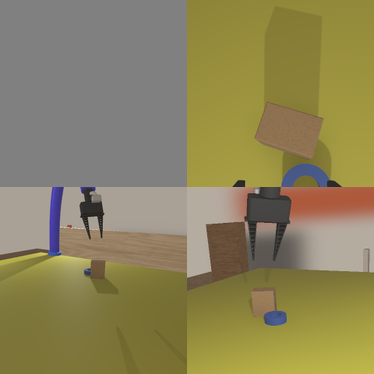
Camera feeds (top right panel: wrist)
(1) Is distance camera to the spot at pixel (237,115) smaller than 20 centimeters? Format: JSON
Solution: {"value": false}
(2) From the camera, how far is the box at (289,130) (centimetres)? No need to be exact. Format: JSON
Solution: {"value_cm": 24}
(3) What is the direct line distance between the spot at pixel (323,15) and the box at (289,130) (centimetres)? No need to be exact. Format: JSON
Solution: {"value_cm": 20}
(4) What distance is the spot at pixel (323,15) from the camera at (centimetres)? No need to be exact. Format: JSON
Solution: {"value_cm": 36}
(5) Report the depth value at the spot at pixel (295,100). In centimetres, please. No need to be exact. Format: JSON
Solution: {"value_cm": 32}
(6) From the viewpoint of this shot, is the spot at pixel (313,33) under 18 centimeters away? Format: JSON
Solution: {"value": false}
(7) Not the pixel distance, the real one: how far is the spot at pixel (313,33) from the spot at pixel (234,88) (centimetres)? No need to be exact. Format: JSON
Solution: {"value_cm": 14}
